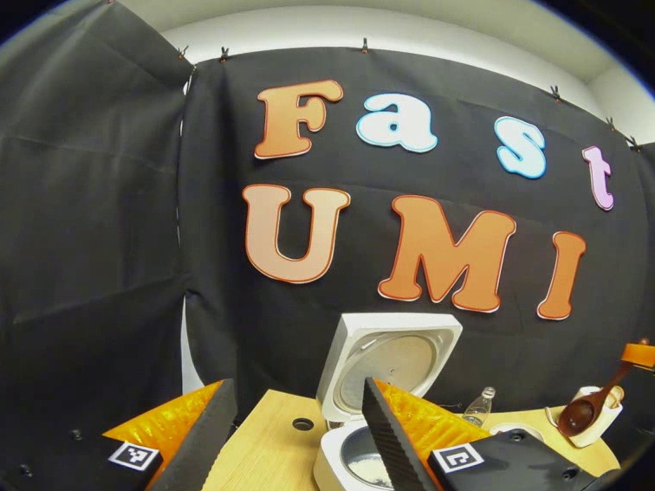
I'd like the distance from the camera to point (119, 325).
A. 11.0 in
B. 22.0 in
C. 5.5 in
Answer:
B.
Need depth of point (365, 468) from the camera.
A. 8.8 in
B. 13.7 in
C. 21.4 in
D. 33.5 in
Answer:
B.
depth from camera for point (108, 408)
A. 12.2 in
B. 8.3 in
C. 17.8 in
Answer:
C.
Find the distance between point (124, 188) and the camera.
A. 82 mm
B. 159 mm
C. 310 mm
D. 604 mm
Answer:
D.
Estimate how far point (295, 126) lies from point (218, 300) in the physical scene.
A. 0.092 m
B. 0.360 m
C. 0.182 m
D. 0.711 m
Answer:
D.
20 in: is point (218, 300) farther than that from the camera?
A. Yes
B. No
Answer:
A.
